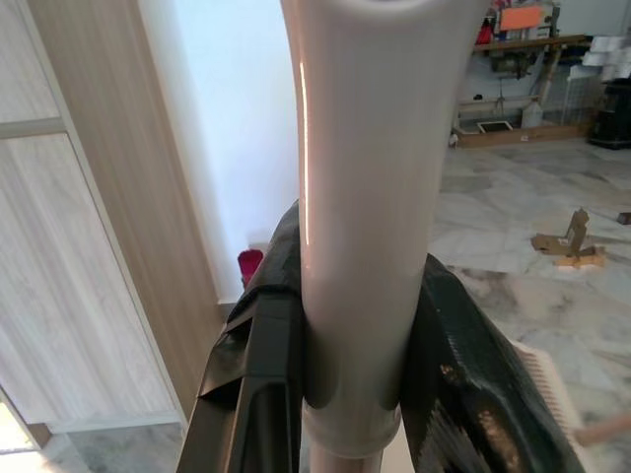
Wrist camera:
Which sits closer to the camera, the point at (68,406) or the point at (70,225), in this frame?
point at (70,225)
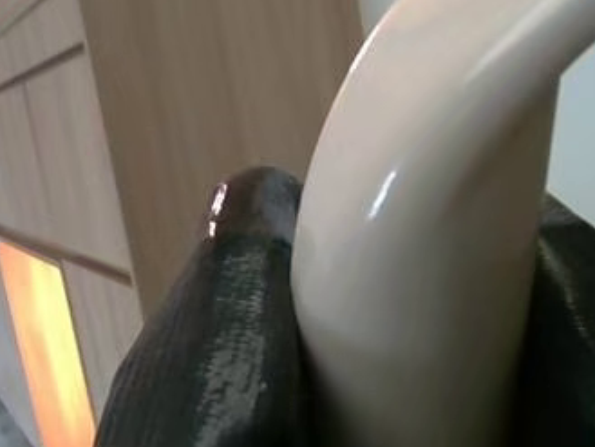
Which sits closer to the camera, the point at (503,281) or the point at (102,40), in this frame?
point at (503,281)
